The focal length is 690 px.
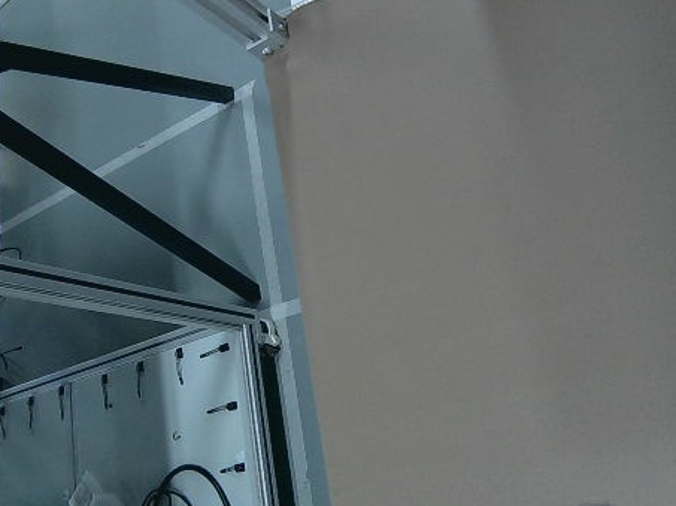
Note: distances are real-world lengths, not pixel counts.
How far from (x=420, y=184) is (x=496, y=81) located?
0.106m

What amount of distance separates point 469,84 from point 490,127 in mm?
48

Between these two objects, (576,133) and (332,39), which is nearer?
(576,133)

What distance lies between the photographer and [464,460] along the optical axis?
0.535 m

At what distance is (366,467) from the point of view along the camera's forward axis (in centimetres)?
58.1

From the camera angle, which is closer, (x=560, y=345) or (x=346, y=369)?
(x=560, y=345)

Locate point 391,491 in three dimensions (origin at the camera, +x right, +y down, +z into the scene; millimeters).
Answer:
(44, 196, 564)

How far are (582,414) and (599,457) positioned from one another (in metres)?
0.031

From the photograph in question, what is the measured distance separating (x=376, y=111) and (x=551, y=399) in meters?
0.303

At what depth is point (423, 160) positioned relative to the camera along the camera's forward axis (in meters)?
0.612

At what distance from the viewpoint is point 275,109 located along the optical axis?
723 millimetres

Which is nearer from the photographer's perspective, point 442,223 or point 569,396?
point 569,396

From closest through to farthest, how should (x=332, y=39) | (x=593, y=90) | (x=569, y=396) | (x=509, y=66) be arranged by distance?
1. (x=569, y=396)
2. (x=593, y=90)
3. (x=509, y=66)
4. (x=332, y=39)

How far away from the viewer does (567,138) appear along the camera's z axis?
545 mm

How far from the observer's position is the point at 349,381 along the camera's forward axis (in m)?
0.604

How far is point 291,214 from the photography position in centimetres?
67.7

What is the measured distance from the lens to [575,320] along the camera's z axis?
1.674ft

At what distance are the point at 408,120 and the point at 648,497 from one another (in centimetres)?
35.8

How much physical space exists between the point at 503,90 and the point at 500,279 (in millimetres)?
162

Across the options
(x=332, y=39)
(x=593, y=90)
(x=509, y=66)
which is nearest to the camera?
(x=593, y=90)

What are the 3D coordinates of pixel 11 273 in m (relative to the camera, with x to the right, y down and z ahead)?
(-0.585, 0.037, 1.226)

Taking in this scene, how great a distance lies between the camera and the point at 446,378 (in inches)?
21.87

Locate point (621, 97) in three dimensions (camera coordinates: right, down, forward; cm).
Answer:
(21.2, -11.6, 53.0)
